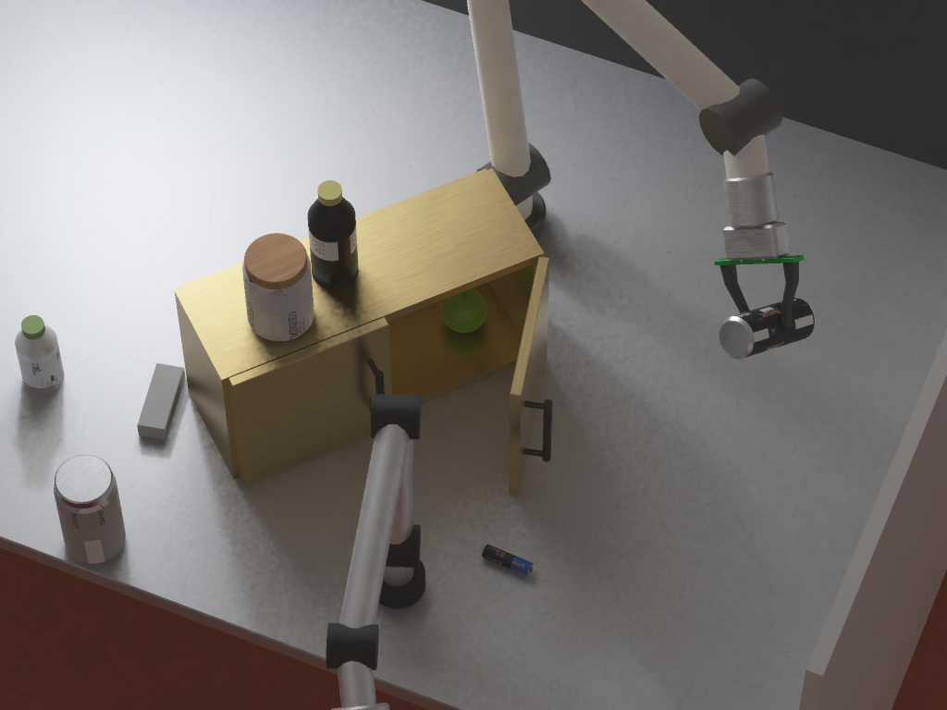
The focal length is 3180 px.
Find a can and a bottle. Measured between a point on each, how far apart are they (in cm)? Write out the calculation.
Can: pixel (765, 329), depth ~ 386.5 cm
Bottle: pixel (333, 238), depth ~ 392.2 cm
Gap across the image ~ 54.0 cm
Depth gap = 392.2 - 386.5 = 5.7 cm
Total distance = sqrt(gap across the image**2 + depth gap**2) = sqrt(54.0**2 + 5.7**2) = 54.3 cm
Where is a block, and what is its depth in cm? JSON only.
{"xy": [161, 401], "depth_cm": 416.8}
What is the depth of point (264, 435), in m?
4.05
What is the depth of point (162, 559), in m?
4.06
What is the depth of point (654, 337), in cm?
425.3
